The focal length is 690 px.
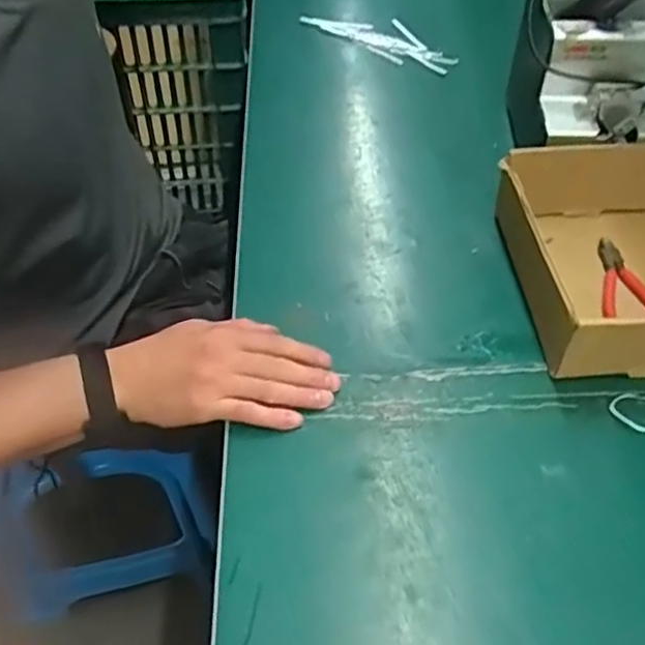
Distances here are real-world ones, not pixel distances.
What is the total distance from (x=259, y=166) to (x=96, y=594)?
709 mm

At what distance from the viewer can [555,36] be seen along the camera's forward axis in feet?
2.04

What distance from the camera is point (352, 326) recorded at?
0.60 m

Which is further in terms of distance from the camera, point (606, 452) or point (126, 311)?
point (126, 311)

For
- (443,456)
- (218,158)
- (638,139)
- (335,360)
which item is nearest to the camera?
(443,456)

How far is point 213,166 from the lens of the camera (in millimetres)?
1050

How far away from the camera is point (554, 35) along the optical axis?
62.4cm

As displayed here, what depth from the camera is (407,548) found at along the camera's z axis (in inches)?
18.31

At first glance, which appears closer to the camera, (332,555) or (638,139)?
(332,555)

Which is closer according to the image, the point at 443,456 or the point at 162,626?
the point at 443,456

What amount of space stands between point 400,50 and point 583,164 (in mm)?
328

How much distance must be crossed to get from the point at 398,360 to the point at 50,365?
0.27 metres

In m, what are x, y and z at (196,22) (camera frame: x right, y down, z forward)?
(-0.151, -0.359, 0.845)

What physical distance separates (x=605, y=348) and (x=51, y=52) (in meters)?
0.49

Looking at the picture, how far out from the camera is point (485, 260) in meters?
0.64

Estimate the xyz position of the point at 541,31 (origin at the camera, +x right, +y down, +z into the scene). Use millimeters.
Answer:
(212, -280, 673)

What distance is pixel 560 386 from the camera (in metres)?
0.55

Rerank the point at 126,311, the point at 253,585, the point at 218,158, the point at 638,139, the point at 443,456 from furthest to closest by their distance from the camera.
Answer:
1. the point at 218,158
2. the point at 126,311
3. the point at 638,139
4. the point at 443,456
5. the point at 253,585

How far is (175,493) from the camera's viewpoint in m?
1.01

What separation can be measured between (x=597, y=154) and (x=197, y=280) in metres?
0.43

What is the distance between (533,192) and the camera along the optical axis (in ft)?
2.16

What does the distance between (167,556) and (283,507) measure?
66.7cm

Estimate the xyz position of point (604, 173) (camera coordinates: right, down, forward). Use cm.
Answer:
(26.6, -14.1, 65.6)
